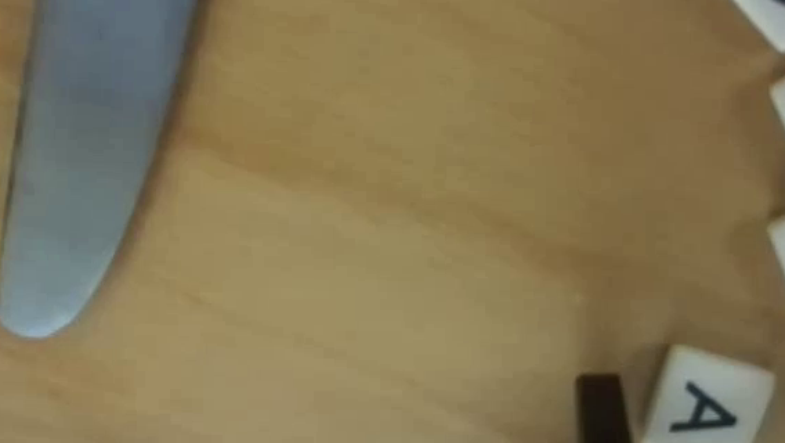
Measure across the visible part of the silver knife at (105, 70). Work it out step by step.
Physical span ≈ 2.2 cm
Endpoints: (29, 58), (175, 82)
Span in the image = sqrt((175 - 29)^2 + (82 - 58)^2) = 148 px
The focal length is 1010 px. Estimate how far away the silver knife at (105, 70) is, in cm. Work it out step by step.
Distance from the camera = focal length * physical span / span in the image = 1010 * 2.2 / 148 = 15.0 cm
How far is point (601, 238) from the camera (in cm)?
16.3
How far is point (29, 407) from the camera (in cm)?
17.6
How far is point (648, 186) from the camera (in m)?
0.159
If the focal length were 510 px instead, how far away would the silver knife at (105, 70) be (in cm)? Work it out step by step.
Distance from the camera = focal length * physical span / span in the image = 510 * 2.2 / 148 = 7.6 cm
